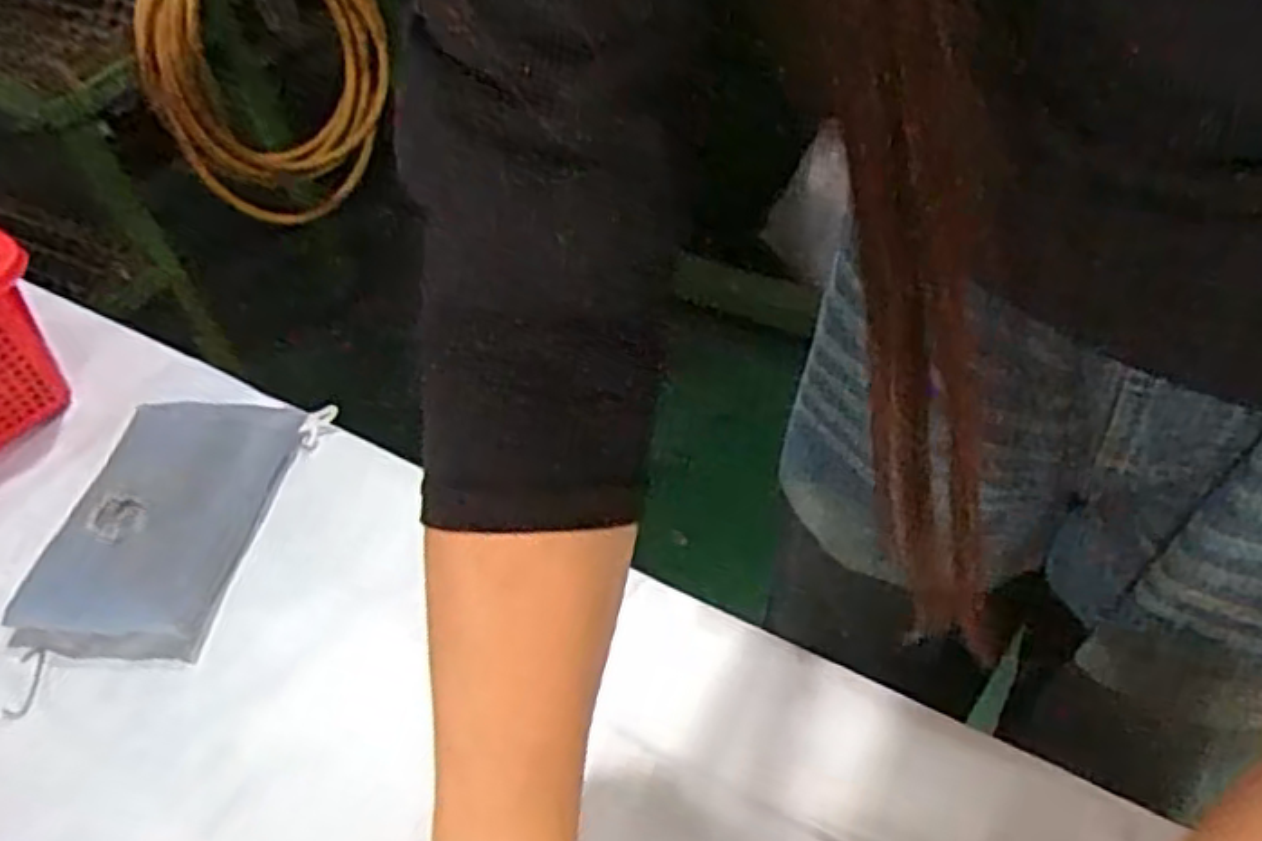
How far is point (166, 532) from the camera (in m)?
0.569
